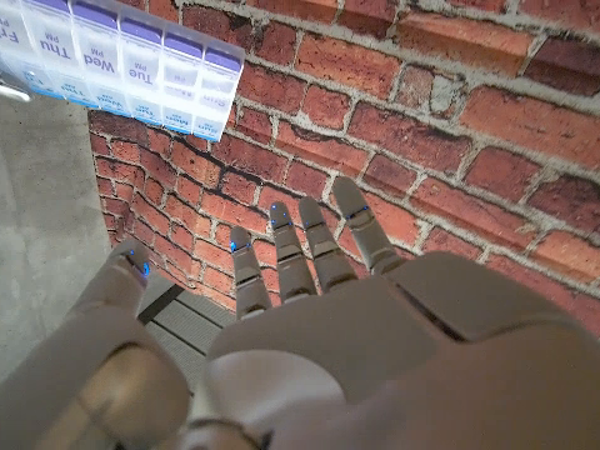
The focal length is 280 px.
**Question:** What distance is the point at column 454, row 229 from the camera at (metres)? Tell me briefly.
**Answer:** In this image, the depth of the point at column 454, row 229 is roughly 0.533 m.

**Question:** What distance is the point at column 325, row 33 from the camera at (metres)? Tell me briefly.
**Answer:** In this image, the depth of the point at column 325, row 33 is roughly 0.500 m.

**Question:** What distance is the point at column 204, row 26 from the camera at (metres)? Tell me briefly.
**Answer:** In this image, the depth of the point at column 204, row 26 is roughly 0.573 m.

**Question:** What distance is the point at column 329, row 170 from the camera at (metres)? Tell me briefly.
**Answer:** In this image, the depth of the point at column 329, row 170 is roughly 0.589 m.

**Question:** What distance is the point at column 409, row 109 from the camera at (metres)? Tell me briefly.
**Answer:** In this image, the depth of the point at column 409, row 109 is roughly 0.496 m.

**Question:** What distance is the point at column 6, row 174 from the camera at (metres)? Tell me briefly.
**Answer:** In this image, the depth of the point at column 6, row 174 is roughly 0.674 m.

